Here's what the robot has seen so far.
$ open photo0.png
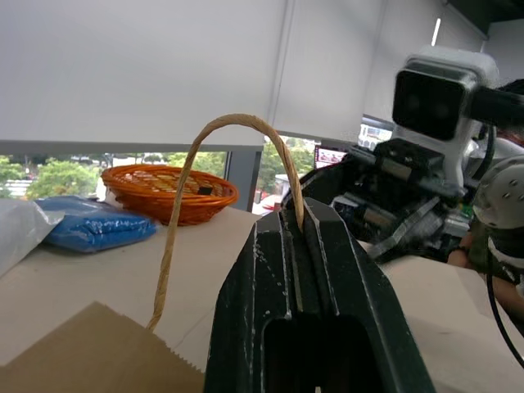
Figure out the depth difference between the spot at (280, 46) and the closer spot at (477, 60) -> roughly 126.1 centimeters
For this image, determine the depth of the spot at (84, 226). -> roughly 42.9 centimeters
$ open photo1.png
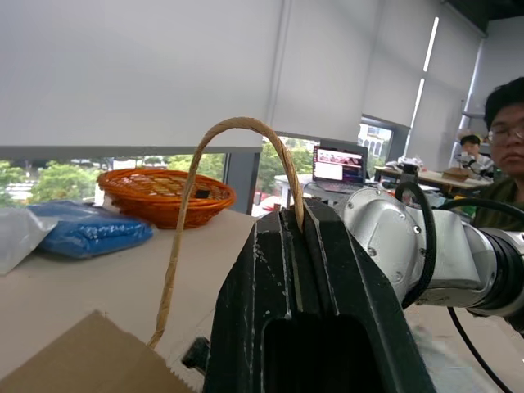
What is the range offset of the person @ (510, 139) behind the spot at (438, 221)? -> roughly 61.1 centimeters
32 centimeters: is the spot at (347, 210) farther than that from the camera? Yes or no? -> no
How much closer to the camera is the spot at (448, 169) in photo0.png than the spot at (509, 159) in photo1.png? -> 65.7 centimeters
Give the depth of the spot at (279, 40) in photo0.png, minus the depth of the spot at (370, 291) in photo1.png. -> 133.7 centimeters
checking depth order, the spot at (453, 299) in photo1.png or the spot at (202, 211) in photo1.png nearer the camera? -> the spot at (453, 299) in photo1.png
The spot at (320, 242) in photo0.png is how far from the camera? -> roughly 6.9 centimeters
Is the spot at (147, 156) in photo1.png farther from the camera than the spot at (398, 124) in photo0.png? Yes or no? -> yes
